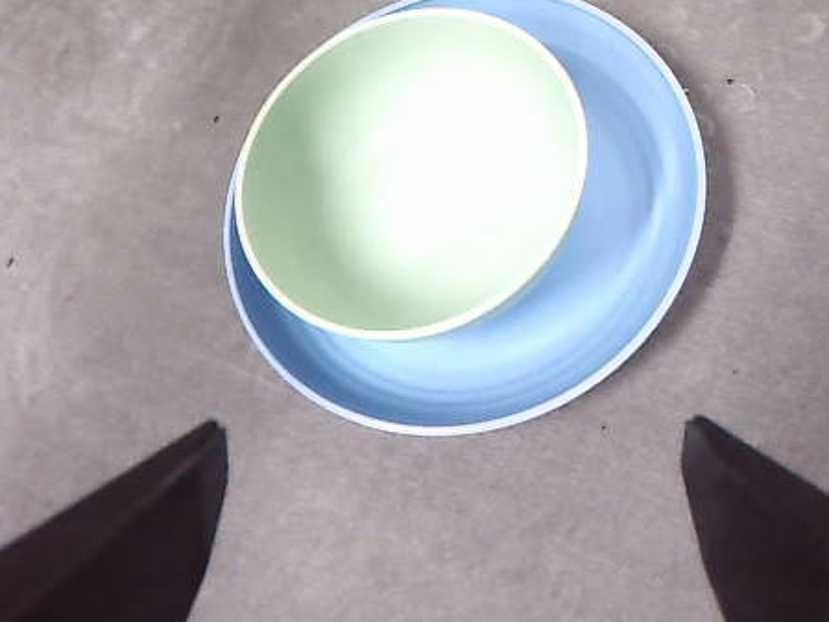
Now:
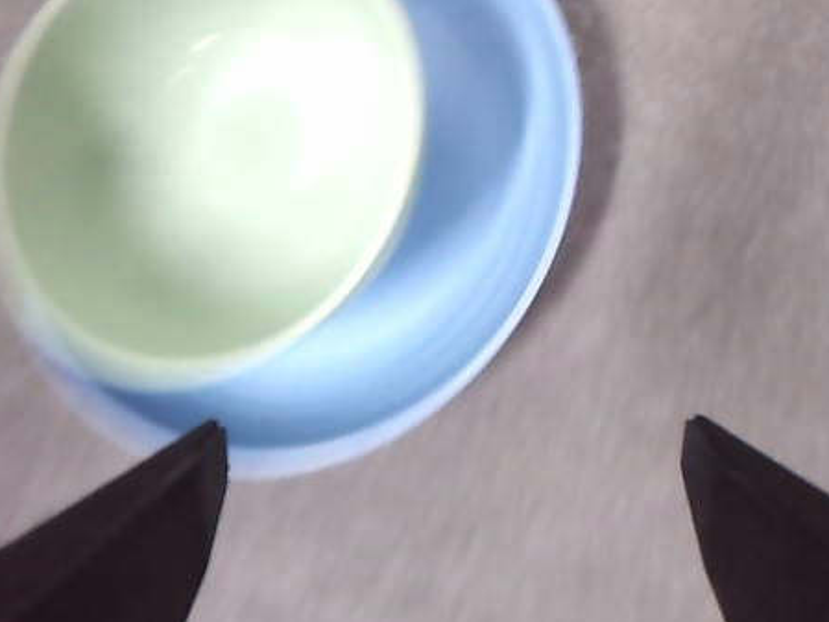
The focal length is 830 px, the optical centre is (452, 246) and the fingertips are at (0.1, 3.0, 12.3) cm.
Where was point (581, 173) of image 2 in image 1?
[700, 243]
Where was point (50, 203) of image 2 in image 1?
[270, 205]
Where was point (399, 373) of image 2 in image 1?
[527, 380]
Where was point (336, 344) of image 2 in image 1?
[470, 354]
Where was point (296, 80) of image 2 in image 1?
[469, 147]
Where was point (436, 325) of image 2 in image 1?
[562, 348]
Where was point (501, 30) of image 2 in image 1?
[641, 129]
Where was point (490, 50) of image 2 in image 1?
[631, 144]
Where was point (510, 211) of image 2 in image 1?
[635, 266]
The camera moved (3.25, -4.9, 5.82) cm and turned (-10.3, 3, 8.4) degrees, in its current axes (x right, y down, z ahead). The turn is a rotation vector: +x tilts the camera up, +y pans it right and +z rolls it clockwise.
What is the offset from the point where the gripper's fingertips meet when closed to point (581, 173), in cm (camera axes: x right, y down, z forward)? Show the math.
Match in image 1: (700, 243)
Lens distortion: small
With the camera's turn undone = (700, 243) rotated by (10.3, -3, -8.4) degrees = (644, 60)
Parallax in y = 60 - 173 = -113 px
Pixels from centre = 60 - 246 = -186 px
Depth = (focal length × move down - pixels from centre × move ahead) / parallax = (830 × (-4.9) - (-186) × 5.82) / (-113) = (-4067 - (-1082.52)) / (-113) = -2984.48 / (-113) = 26.4 cm
Right of the camera = (x - centre x) × depth / focal length = (581 - 452) × 26.4 / 830 = 4.1 cm
Down from the camera = (y - centre y) × depth / focal length = (173 - 246) × 26.4 / 830 = -2.3 cm
From the fingertips = (right, down, depth) - fingertips = (4.1, -2.3, 26.4) - (0.1, 3.0, 12.3) = (4.0, -5.3, 14.1) cm
Between the fingers? no
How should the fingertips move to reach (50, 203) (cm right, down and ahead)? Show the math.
Match in image 1: (270, 205)
Lens distortion: small
With the camera's turn undone = (270, 205) rotated by (10.3, -3, -8.4) degrees = (204, 83)
Parallax in x = 204 - 50 = 154 px
Pixels from centre = 204 - 452 = -248 px
Depth = (focal length × move right - pixels from centre × move ahead) / parallax = (830 × 3.25 - (-248) × 5.82) / 154 = (2697.5 - (-1443.36)) / 154 = 4140.86 / 154 = 26.9 cm
Right of the camera = (x - centre x) × depth / focal length = (50 - 452) × 26.9 / 830 = -13.0 cm
Down from the camera = (y - centre y) × depth / focal length = (203 - 246) × 26.9 / 830 = -1.4 cm
From the fingertips = (right, down, depth) - fingertips = (-13.0, -1.4, 26.9) - (0.1, 3.0, 12.3) = (-13.1, -4.4, 14.6) cm
Between the fingers? no
